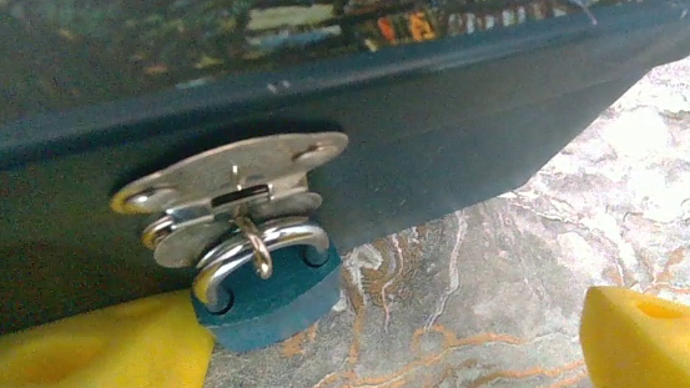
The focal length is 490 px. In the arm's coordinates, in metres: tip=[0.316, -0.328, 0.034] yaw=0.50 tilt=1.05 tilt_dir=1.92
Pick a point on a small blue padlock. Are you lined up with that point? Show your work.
Small blue padlock: pixel (251, 311)
Where the gripper would land, going straight down: (378, 330)
Offset right in the picture ≈ -0.027 m
Offset up in the picture ≈ -0.003 m
Picture right, in the arm's axes = (cos(yaw), sin(yaw)) = (cos(0.50), sin(0.50)) = (0.878, 0.479)
Picture up, in the arm's axes = (-sin(yaw), cos(yaw)) = (-0.479, 0.878)
Move = offset right × picture right + offset up × picture up = -0.027 × (0.878, 0.479) + (-0.003) × (-0.479, 0.878) = (-0.022, -0.016) m
Target = tip + move = (0.316, -0.328) + (-0.022, -0.016) = (0.294, -0.344) m
Length of the move = √((-0.022)² + (-0.016)²) = 0.027 m
Lined up (within 0.02 m)? 0.027 ≥ 0.02, so no
